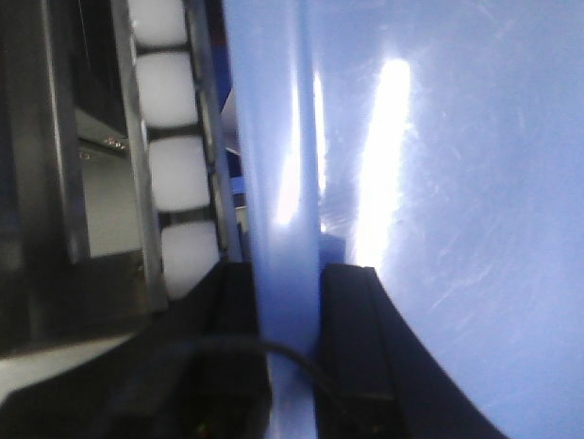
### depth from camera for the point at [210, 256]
about 5.8in

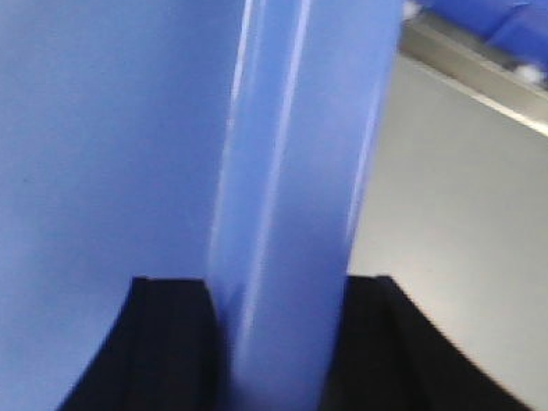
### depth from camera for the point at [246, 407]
about 3.9in

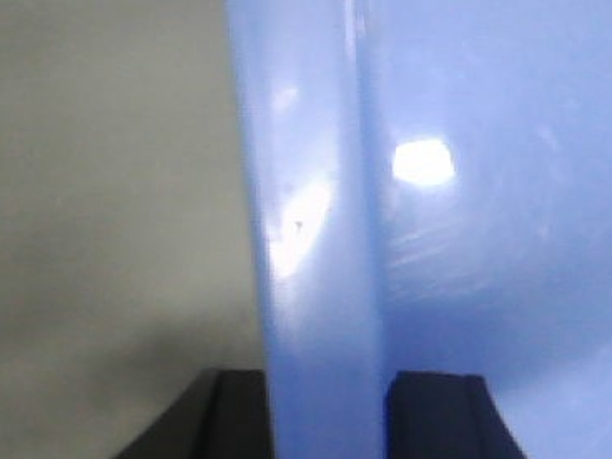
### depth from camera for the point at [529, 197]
about 5.0in

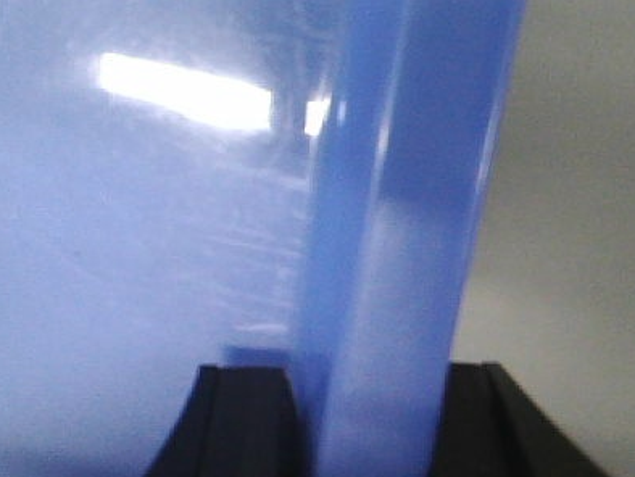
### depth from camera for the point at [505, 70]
about 3.4in

